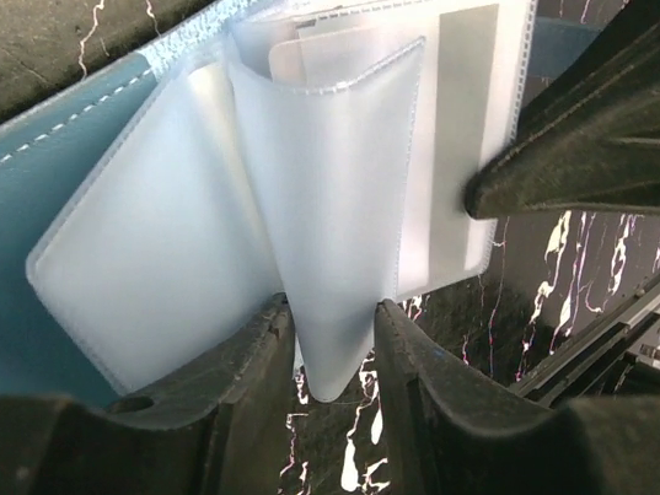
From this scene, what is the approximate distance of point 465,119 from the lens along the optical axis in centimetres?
12.7

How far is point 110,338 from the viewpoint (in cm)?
10.9

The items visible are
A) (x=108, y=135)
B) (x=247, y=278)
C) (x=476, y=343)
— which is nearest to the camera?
(x=108, y=135)

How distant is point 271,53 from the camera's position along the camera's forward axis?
0.102 meters

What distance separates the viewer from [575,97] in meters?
0.127

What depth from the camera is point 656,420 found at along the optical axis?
3.2 centimetres

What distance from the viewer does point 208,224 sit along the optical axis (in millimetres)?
118

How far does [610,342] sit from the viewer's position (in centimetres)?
38.6

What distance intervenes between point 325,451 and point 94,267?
0.117 m

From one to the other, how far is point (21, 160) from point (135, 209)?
22 millimetres

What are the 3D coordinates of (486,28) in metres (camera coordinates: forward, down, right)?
(0.110, -0.046, 0.033)

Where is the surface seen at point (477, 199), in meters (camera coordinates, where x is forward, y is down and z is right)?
(0.139, -0.013, 0.039)

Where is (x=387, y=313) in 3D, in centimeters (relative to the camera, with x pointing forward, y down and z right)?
(12.6, 1.6, 1.4)

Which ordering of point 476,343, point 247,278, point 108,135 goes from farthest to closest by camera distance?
point 476,343 → point 247,278 → point 108,135

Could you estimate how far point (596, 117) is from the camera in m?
0.123

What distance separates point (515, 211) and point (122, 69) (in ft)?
0.339

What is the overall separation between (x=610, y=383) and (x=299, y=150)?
0.373m

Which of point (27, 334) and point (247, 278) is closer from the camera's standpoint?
point (27, 334)

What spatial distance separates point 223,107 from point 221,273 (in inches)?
1.47

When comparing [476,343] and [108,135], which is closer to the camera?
[108,135]

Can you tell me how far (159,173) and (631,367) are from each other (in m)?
0.407

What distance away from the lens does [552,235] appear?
26.8 cm
